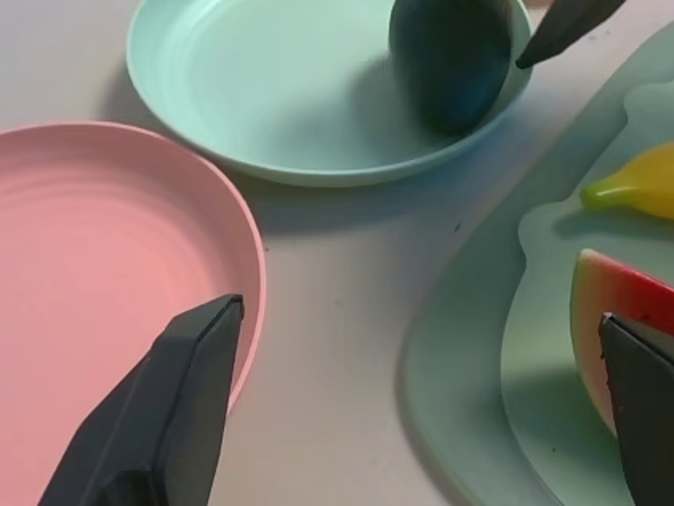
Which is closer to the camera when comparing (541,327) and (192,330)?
(192,330)

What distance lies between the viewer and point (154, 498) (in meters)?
0.080

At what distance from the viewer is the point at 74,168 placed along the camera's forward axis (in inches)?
11.78

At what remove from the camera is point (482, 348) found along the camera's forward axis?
235 millimetres

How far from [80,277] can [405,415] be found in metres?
0.151

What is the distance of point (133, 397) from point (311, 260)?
0.595 ft

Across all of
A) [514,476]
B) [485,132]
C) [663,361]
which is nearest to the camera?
[663,361]

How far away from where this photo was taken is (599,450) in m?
0.203

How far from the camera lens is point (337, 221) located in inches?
11.04

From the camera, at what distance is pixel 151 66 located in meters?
0.335

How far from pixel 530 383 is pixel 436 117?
13.2 cm

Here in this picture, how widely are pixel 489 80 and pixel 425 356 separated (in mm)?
130

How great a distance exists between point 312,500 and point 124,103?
23.4 centimetres

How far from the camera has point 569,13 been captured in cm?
25.8

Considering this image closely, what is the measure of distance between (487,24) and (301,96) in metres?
0.100

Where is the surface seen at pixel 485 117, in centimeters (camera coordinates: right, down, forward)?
(6.9, -6.2, 29.3)

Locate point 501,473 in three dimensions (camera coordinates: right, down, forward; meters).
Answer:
(0.055, 0.074, 0.205)

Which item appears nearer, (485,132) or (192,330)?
(192,330)

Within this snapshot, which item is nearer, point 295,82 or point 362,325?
point 362,325

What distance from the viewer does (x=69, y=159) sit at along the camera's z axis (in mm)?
299

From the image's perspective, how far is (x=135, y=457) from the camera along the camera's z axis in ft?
0.260

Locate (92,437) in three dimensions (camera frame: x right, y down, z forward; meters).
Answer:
(-0.032, 0.024, 0.083)

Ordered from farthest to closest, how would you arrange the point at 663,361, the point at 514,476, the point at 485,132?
1. the point at 485,132
2. the point at 514,476
3. the point at 663,361
